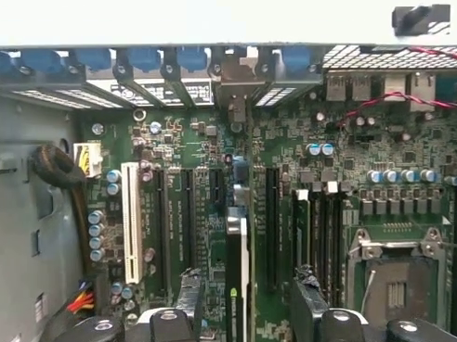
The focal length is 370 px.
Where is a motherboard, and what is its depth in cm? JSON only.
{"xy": [331, 188], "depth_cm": 25.3}
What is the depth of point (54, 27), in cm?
11.4
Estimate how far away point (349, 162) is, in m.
0.270
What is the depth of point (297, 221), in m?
0.263
